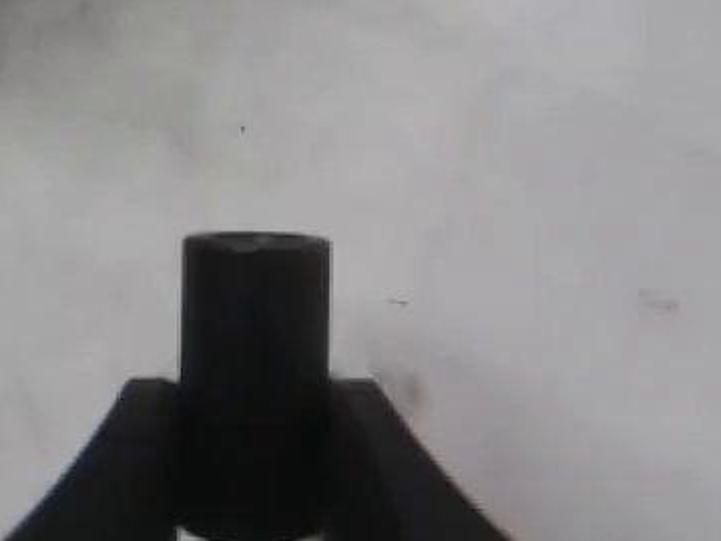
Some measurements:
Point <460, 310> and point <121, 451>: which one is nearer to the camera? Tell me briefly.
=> That would be point <121, 451>.
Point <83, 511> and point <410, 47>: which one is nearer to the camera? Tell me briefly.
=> That would be point <83, 511>.
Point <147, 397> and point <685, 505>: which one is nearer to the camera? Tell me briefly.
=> That would be point <147, 397>.
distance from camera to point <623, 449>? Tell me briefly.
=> Estimated at 26.3 cm.
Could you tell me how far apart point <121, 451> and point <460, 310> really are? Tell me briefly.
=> Looks like 16.8 cm.
